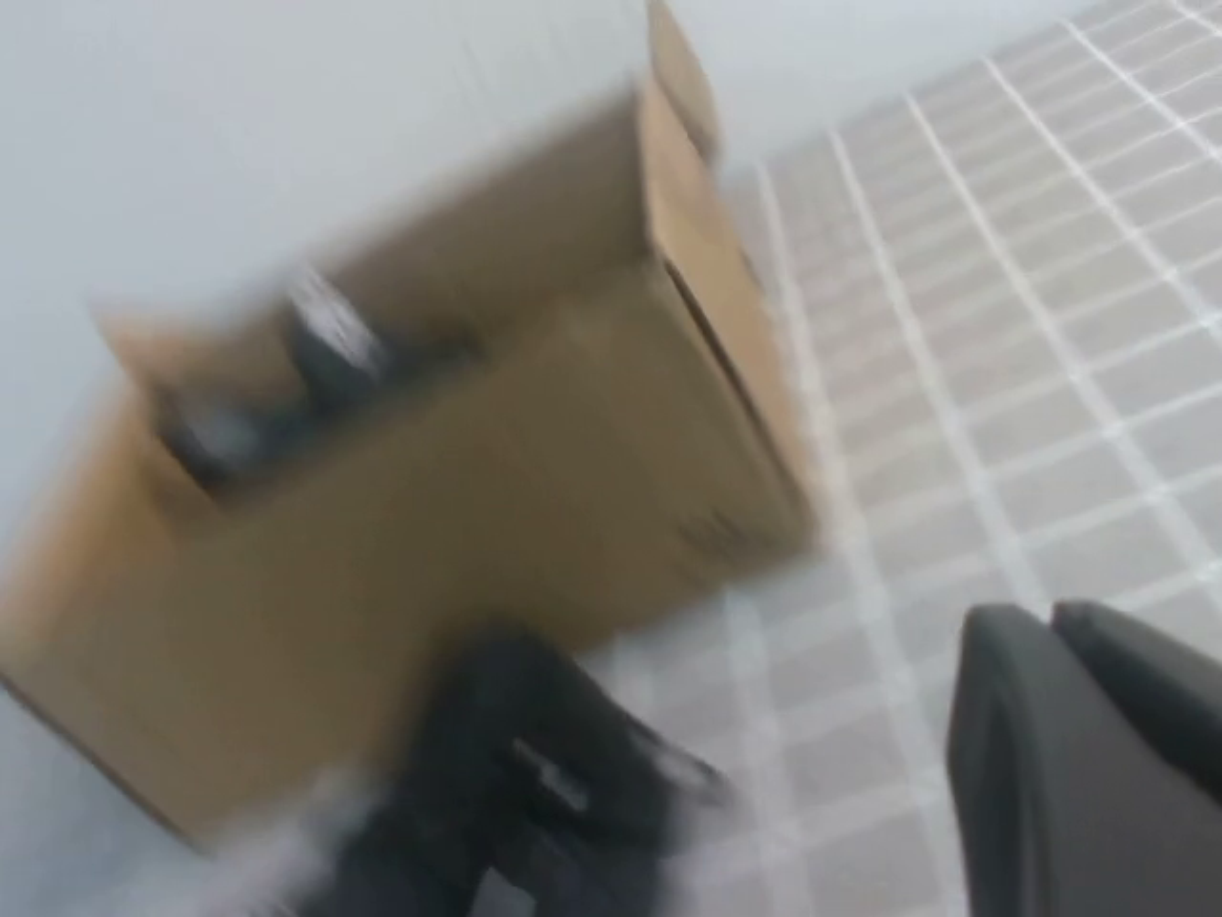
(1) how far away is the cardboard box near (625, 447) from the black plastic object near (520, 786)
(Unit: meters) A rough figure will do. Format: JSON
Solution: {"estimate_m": 0.12}
